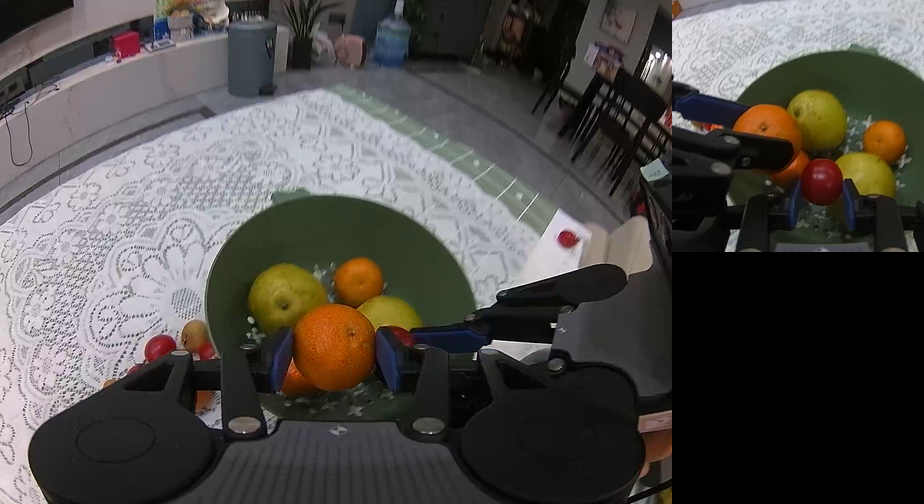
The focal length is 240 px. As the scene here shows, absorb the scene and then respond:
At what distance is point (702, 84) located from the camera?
39.2 cm

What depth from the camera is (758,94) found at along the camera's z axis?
0.802 ft

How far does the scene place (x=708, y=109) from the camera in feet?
0.506

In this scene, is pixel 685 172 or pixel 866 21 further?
pixel 866 21

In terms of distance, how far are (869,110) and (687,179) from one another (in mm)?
239

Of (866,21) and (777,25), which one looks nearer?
(866,21)

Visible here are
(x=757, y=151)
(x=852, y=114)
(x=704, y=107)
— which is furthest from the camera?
(x=852, y=114)

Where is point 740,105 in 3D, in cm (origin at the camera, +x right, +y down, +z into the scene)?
(-4.1, -1.4, 16.9)

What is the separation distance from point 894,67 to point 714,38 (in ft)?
1.316

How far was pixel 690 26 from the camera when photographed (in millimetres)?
565

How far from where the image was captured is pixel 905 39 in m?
0.368

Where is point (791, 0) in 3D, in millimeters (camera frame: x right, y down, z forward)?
(-21, -300, 531)

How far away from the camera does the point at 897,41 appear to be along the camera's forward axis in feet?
1.205

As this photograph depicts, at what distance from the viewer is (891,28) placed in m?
0.394

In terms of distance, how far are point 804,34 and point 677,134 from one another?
0.382 meters

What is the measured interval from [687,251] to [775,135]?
10.2cm

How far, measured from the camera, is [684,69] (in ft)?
1.425

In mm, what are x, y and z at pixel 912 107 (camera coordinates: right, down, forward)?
(112, -19, 221)

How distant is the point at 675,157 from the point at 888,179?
16.0 centimetres

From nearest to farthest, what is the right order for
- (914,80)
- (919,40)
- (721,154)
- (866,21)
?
(721,154) → (914,80) → (919,40) → (866,21)

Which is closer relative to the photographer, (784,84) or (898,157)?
(898,157)

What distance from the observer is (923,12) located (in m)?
0.418

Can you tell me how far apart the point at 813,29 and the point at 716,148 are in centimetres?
38.8
